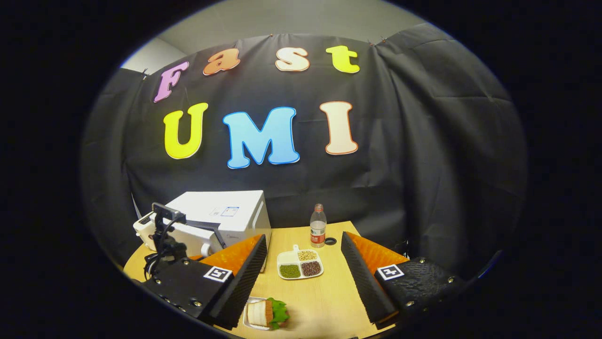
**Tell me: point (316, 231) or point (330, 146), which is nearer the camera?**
point (316, 231)

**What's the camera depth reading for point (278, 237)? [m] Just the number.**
0.619

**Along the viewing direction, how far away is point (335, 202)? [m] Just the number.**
0.713

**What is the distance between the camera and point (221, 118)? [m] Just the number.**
0.586

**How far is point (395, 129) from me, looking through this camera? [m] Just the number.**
0.637

